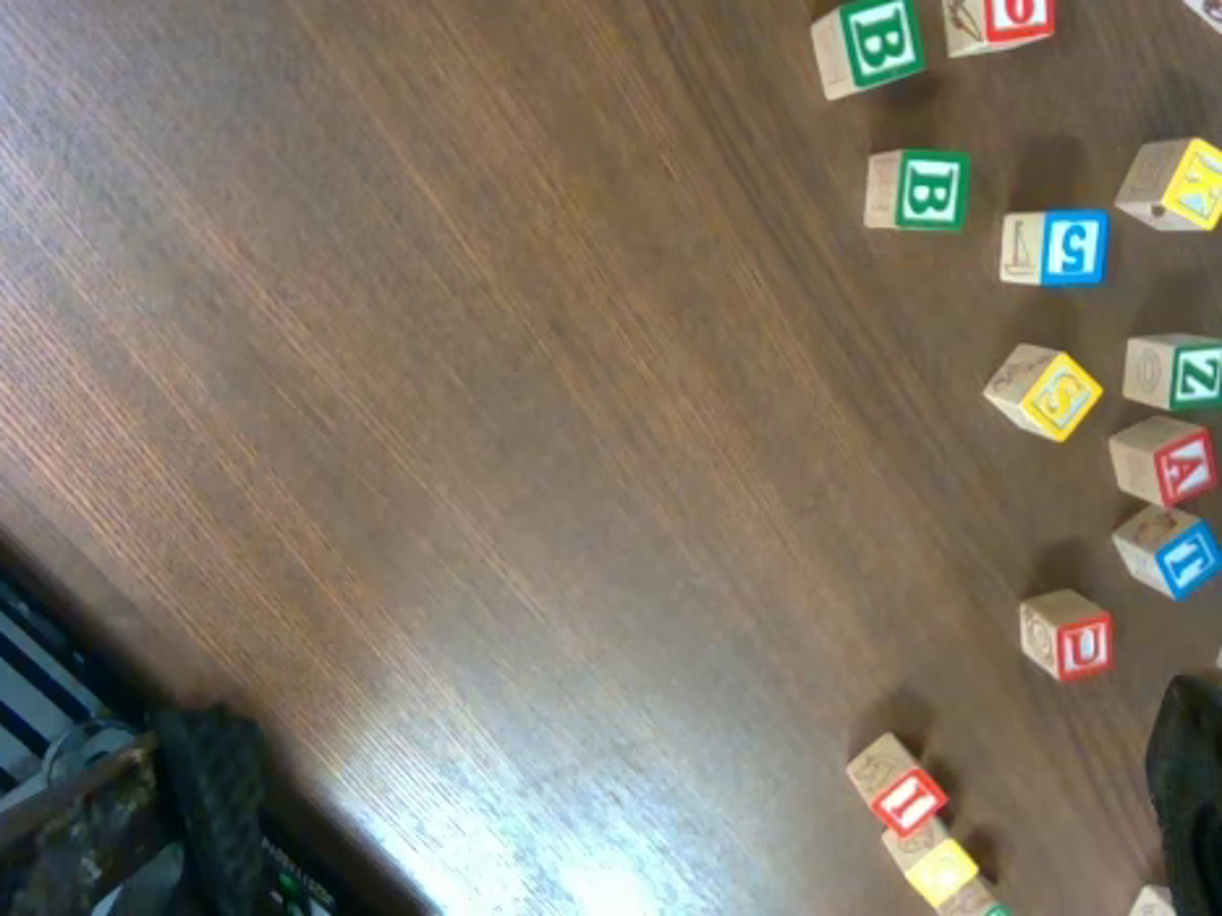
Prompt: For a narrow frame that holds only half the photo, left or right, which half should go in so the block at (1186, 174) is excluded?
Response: Left.

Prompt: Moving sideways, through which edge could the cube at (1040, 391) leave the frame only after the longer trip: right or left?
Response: Left.

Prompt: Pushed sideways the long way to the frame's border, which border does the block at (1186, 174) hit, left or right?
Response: Left.

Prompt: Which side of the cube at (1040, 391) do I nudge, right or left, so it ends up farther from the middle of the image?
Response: Left.

